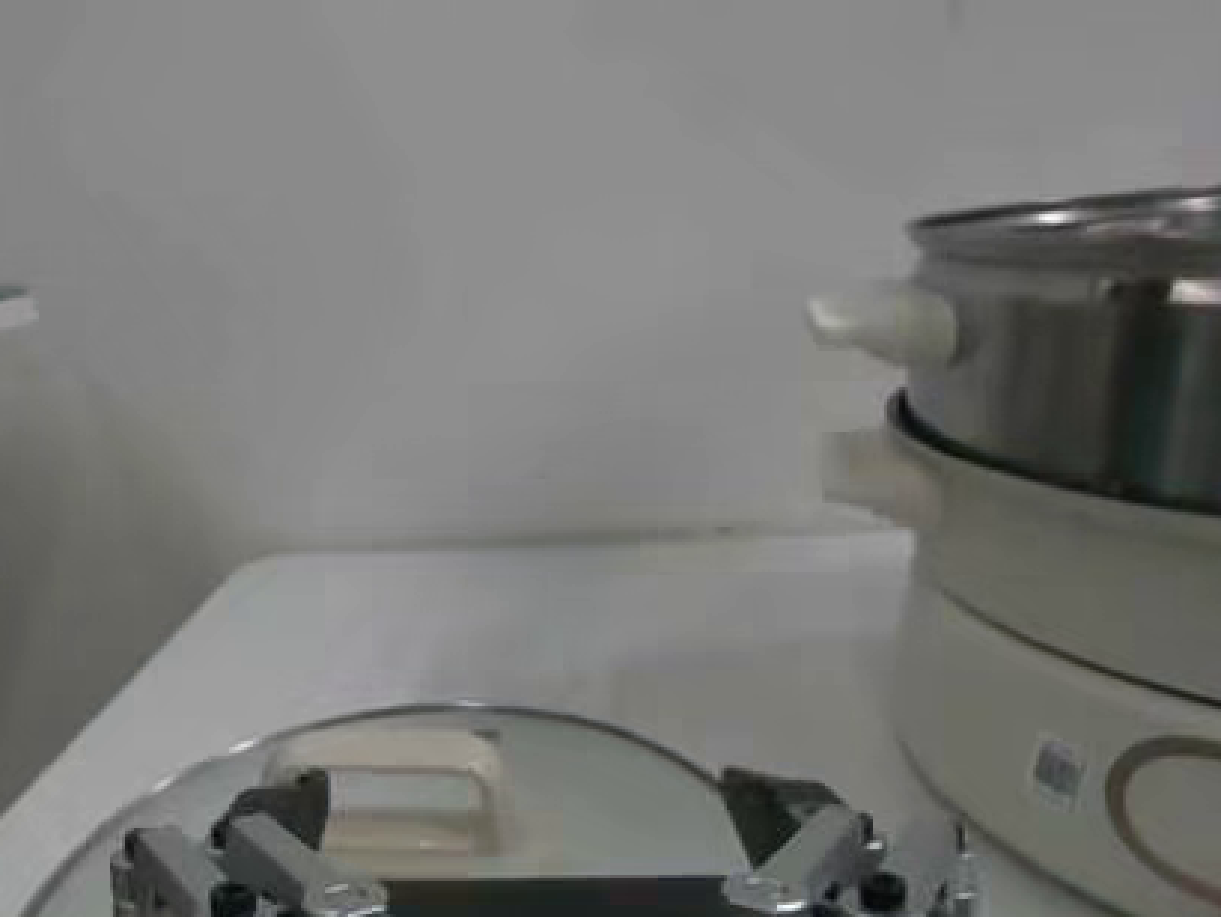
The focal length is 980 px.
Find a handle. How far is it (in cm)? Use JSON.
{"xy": [888, 317], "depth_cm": 34.1}
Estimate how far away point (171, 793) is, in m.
0.437
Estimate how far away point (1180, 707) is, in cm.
28.3
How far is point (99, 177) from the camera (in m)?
0.676
